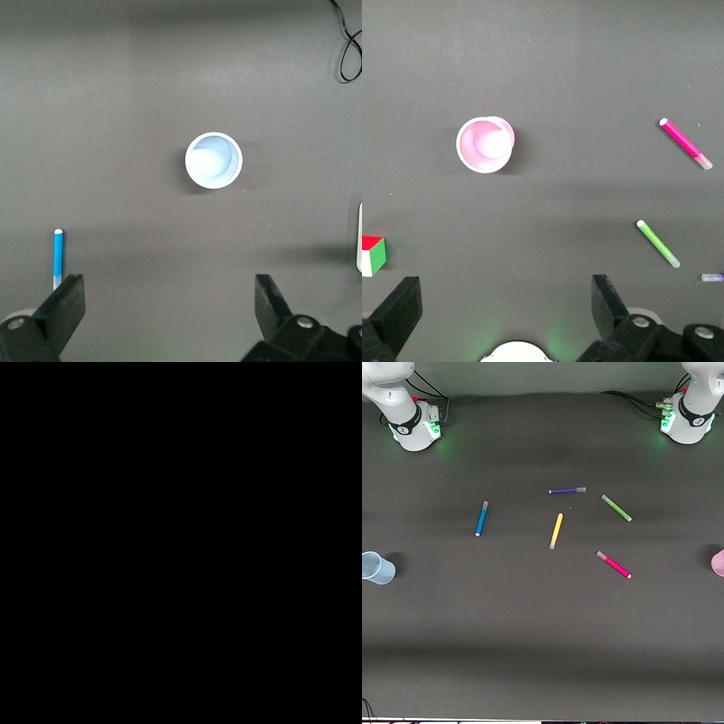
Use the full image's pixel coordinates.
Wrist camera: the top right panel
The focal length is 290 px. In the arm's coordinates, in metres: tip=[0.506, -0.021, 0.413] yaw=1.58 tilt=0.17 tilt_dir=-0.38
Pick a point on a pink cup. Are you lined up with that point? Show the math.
Pink cup: at (485, 144)
Spot straight below the gripper: (533, 164)
Gap right in the picture: about -0.091 m
Gap up in the picture: about 0.040 m
Picture right, in the arm's axes = (cos(yaw), sin(yaw)) = (cos(1.58), sin(1.58)) = (-0.009, 1.000)
Picture up, in the arm's axes = (-sin(yaw), cos(yaw)) = (-1.000, -0.009)
Move = gap right * picture right + gap up * picture up = -0.091 * (-0.009, 1.000) + 0.040 * (-1.000, -0.009) = (-0.039, -0.091) m
New position = tip + move = (0.506, -0.021) + (-0.039, -0.091) = (0.467, -0.112) m
Length of the move = sqrt((-0.039)^2 + (-0.091)^2) = 0.099 m
Lined up (within 0.02 m)? 0.099 >= 0.02, so no
